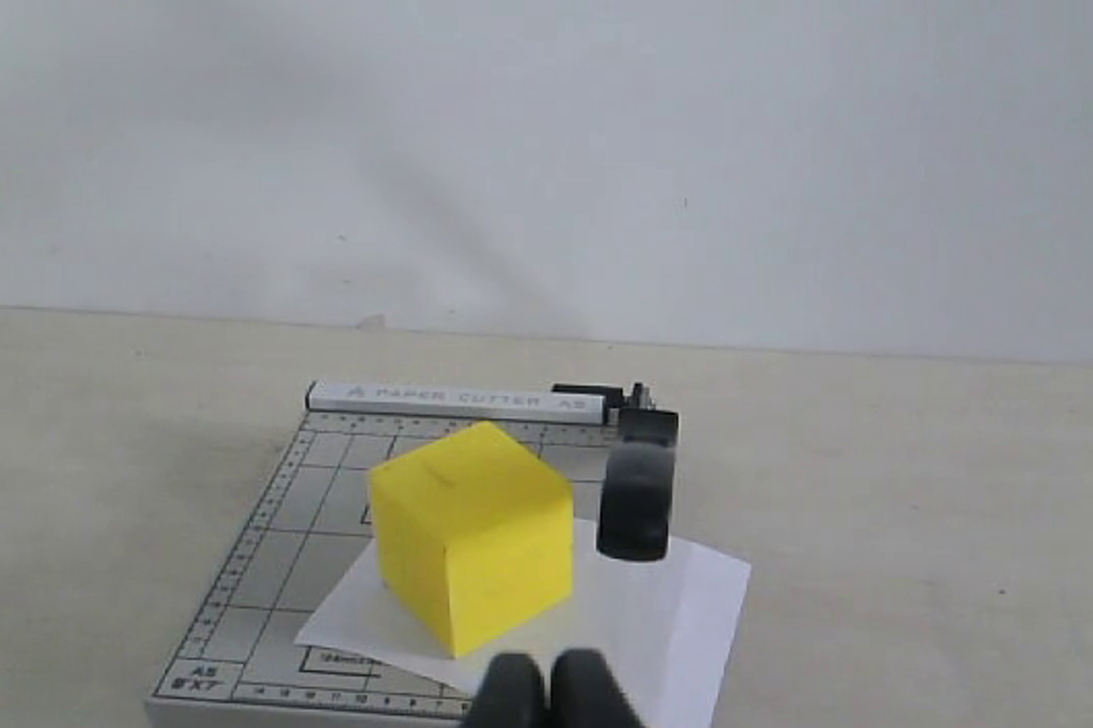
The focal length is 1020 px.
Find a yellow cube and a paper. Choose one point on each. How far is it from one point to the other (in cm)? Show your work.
Yellow cube: at (471, 514), depth ≈ 39.9 cm
Paper: at (665, 617), depth ≈ 43.4 cm
Offset across the image ≈ 9.3 cm
Depth offset = 43.4 − 39.9 = 3.5 cm
Total distance = √(offset across the image² + depth offset²) = √(9.3² + 3.5²) = 9.9 cm
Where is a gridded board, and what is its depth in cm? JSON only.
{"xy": [242, 691], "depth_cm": 40.4}
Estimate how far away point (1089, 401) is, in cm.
63.1
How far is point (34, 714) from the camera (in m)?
0.442
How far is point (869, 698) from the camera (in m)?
0.444
